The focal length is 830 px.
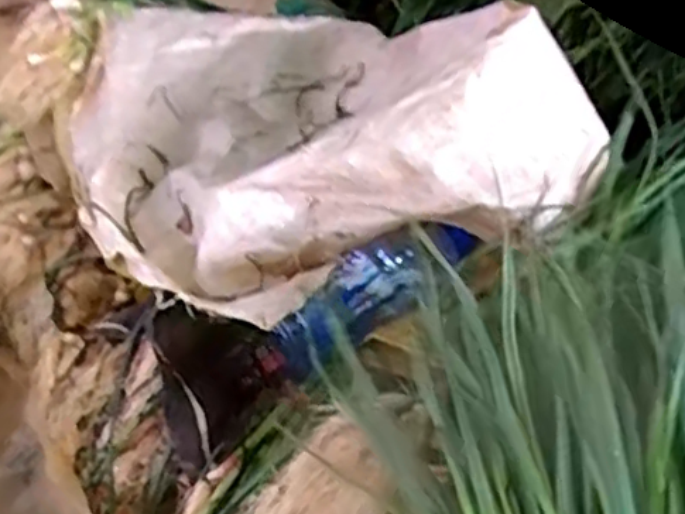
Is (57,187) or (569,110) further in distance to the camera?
(57,187)

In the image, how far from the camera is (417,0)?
1084 millimetres

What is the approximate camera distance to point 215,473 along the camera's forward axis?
705mm

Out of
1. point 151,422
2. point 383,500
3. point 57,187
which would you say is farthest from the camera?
point 57,187

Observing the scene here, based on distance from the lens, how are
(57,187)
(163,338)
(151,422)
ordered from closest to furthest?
(163,338) < (151,422) < (57,187)

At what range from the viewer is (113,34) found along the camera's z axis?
0.93 m

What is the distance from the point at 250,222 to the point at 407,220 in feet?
0.47

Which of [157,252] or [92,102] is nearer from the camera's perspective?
[157,252]

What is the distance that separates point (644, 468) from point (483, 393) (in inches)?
3.98

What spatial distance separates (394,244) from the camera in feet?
2.43

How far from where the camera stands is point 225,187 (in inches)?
29.21

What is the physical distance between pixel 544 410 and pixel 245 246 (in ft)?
1.17

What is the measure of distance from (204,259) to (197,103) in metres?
0.27

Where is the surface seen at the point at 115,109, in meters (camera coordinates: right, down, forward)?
(-0.252, -0.164, 0.908)

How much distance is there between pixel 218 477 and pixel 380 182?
28.9cm

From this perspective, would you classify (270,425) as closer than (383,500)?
No

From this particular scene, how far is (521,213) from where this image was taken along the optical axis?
68.1 cm

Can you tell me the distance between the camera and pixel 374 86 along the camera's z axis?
842 mm

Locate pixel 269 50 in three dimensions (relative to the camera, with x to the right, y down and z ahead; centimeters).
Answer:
(-8.9, -25.0, 99.6)

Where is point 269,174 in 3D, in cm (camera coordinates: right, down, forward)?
(-6.5, -7.3, 73.0)

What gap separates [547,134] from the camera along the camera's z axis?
69.5cm

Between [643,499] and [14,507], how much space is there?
83.6cm

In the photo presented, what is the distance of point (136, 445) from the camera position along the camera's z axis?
0.79 metres
